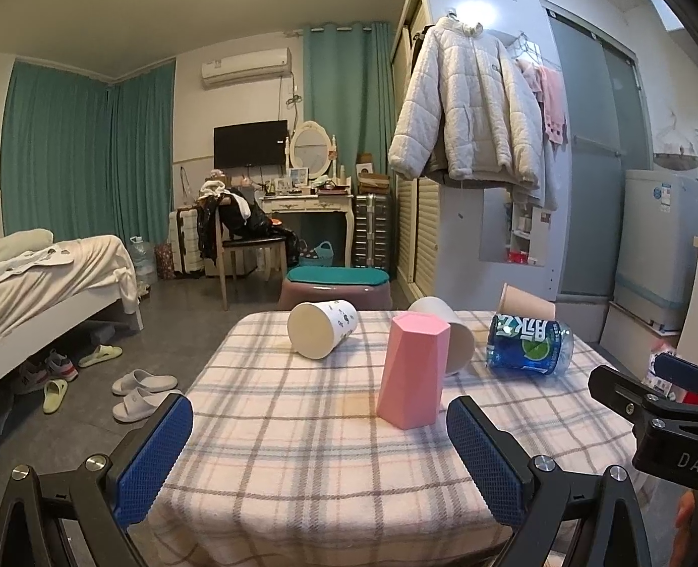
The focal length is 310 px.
- Farther one, the pink faceted cup located at (411, 371) or pixel (411, 515)?
= pink faceted cup located at (411, 371)
- Compare the depth of pixel (293, 377) and the checked tablecloth located at (310, 448); which is closer to the camera?
= checked tablecloth located at (310, 448)
- Identify whichever of pixel (164, 455) and pixel (218, 92) lies farther from the camera.
= pixel (218, 92)
- From this vantage point, how far off is pixel (431, 230)? (Unit: cm) Roughly is fine. Number only.
= 170
- Work out how far the pink faceted cup located at (411, 371) is from pixel (218, 92). (Unit: cm) Roughly is fine. Number only.
= 327
- Compute the norm of the vector from pixel (431, 230) to the checked tablecloth located at (310, 448). (Unit: cm) Roughly is fine. Number only.
= 161
- Pixel (177, 346) is how far from the camera? (Unit: cm) Roughly is fine. Number only.
= 138
- Does the gap between the lens and pixel (565, 275) exceed 70 centimeters?
= Yes
